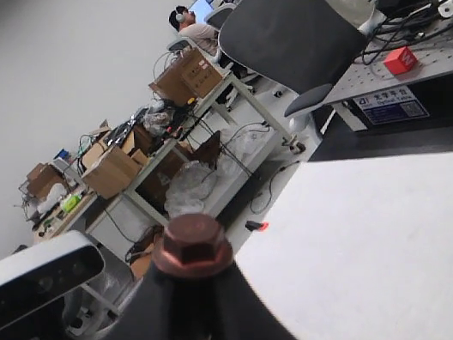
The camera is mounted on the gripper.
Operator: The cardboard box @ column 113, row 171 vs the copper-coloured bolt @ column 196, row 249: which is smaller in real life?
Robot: the copper-coloured bolt
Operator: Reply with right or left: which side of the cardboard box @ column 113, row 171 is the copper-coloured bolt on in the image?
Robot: right
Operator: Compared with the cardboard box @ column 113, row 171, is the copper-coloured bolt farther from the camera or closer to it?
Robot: closer
